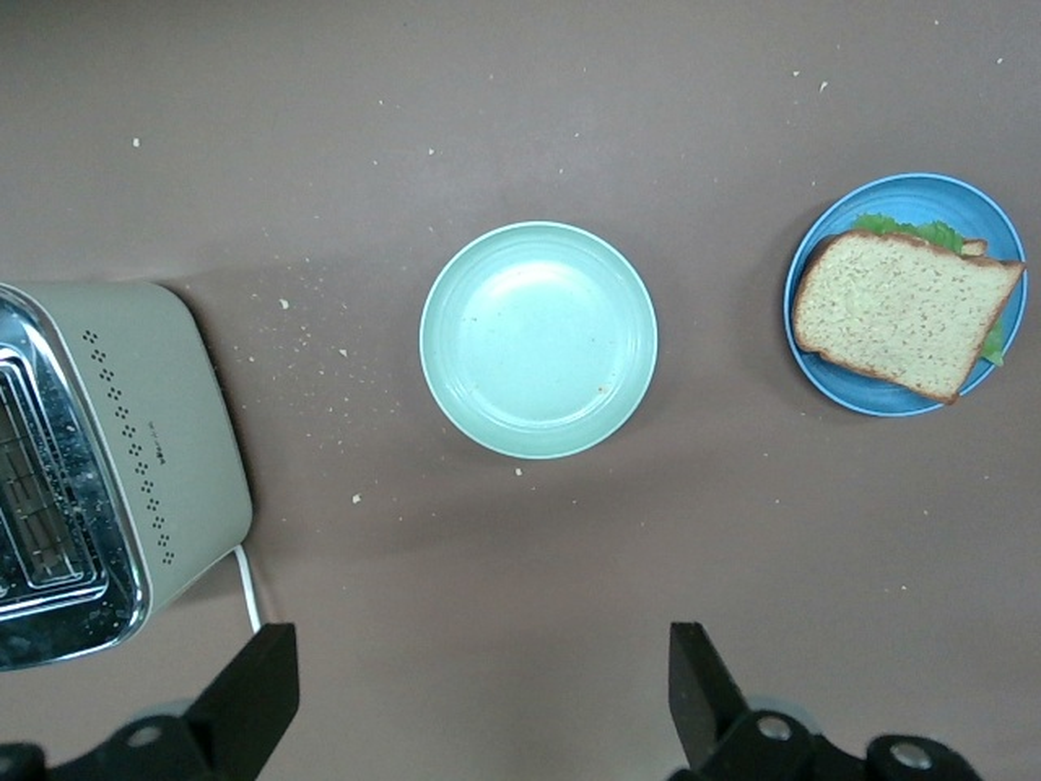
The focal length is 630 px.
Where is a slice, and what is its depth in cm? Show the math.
Position in the image: (901, 309)
Edge pixels: (806, 271), (986, 334)
Apparent size = √((986 − 806)² + (334 − 271)²) = 191 px
Real size ≈ 13.9 cm
Distance = focal length × real size / apparent size = 630 × 13.9 / 191 = 45.8 cm
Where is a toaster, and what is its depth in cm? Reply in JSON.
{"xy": [124, 492], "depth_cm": 40.1}
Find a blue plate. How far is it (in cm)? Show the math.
Position in the image: (537, 329)
Edge pixels: (420, 340), (656, 340)
Apparent size = 656 − 420 = 236 px
Real size ≈ 19.7 cm
Distance = focal length × real size / apparent size = 630 × 19.7 / 236 = 52.6 cm
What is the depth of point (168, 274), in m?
0.542
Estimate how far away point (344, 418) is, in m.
0.563
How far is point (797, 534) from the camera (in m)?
0.575
